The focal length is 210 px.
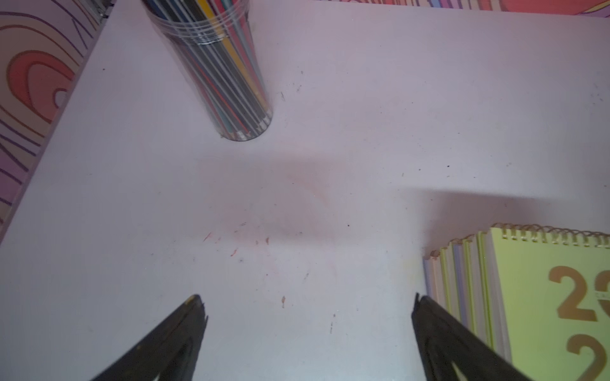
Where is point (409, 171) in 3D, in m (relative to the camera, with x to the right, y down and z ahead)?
(0.136, -0.020, 0.279)

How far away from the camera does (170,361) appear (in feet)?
0.248

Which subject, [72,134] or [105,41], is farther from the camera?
[105,41]

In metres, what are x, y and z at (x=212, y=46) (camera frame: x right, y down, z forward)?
(-0.073, -0.104, 0.167)

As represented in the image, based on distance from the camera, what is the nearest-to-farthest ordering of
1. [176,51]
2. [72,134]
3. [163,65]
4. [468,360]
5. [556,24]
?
[468,360] → [176,51] → [72,134] → [163,65] → [556,24]

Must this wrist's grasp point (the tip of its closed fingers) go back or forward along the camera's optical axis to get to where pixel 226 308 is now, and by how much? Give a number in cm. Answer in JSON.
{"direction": "forward", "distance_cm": 12.5}

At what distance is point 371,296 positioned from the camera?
0.764 ft

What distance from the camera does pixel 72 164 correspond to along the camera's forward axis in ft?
0.890

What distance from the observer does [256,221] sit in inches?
9.91

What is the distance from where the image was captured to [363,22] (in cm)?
37.3

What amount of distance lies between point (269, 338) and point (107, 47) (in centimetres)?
46.7

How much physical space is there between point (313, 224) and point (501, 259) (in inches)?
6.76

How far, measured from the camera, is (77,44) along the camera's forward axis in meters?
0.377

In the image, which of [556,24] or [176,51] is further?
[556,24]

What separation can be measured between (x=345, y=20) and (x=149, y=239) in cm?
43.2

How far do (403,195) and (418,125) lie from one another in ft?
0.346

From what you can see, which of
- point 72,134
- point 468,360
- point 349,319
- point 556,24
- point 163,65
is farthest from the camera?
point 556,24

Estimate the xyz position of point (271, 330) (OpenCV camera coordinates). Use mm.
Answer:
(-35, 137, 219)

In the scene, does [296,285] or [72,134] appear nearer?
[296,285]

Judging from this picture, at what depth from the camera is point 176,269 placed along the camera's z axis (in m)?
0.230

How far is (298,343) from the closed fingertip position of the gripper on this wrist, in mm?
156

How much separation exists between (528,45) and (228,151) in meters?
0.526

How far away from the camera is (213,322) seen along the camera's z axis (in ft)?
0.708

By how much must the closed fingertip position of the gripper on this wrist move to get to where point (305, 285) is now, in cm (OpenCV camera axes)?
(0.0, 5.0, 13.8)

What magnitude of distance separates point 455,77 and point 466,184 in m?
0.173

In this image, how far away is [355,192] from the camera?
0.877ft

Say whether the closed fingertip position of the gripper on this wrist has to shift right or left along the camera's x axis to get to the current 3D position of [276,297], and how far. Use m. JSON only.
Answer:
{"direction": "left", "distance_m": 0.031}
